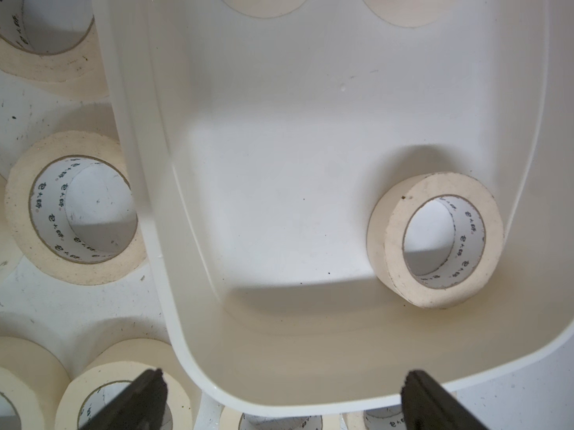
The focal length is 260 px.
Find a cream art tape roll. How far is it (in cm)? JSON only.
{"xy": [439, 288], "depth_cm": 24.0}
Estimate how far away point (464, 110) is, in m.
0.255
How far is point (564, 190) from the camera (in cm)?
22.3
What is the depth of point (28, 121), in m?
0.224
